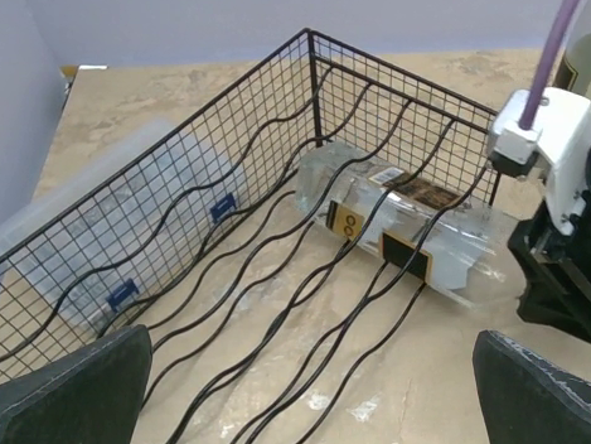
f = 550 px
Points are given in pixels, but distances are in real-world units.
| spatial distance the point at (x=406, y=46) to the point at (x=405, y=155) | 19.7 cm |
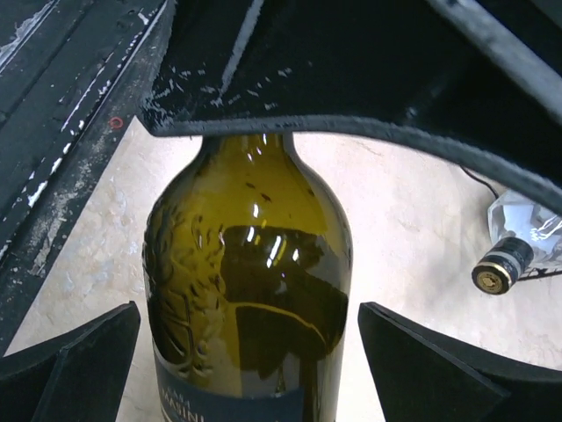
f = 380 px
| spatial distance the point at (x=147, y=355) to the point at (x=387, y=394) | 16.8 cm |
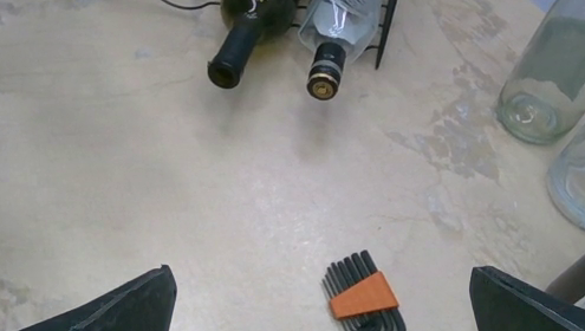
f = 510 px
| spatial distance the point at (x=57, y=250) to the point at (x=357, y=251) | 23.3 cm |
